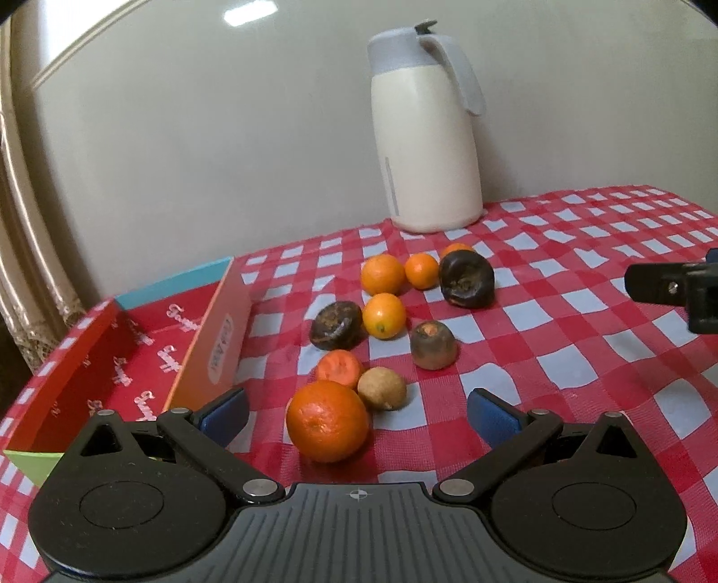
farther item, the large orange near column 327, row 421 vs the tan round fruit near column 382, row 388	the tan round fruit
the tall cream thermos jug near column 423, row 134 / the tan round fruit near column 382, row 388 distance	29.5 centimeters
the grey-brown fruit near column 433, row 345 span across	2.9 centimeters
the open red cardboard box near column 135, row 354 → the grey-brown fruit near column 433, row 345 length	30.7 centimeters
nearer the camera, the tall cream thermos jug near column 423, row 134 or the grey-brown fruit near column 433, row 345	the grey-brown fruit
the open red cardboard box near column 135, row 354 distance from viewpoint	30.4 centimeters
